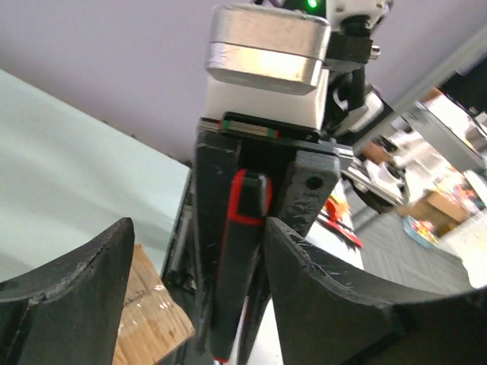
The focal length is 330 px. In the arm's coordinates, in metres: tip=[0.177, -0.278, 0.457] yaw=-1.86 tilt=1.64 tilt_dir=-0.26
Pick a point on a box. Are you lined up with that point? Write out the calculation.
Box: pixel (154, 328)
Where the gripper would land, going straight down: below the picture
Offset right in the picture ≈ 0.070 m
Offset up in the picture ≈ 0.042 m
Picture right, in the arm's axes = (cos(yaw), sin(yaw)) = (cos(-1.86), sin(-1.86)) = (-0.285, -0.958)
Picture up, in the arm's axes = (-sin(yaw), cos(yaw)) = (0.958, -0.285)
Move = offset right × picture right + offset up × picture up = 0.070 × (-0.285, -0.958) + 0.042 × (0.958, -0.285) = (0.020, -0.079) m
New position = tip + move = (0.177, -0.278) + (0.020, -0.079) = (0.197, -0.357) m
Distance to move = √(0.020² + (-0.079)²) = 0.081 m
Lined up (within 0.02 m)? 0.081 ≥ 0.02, so no
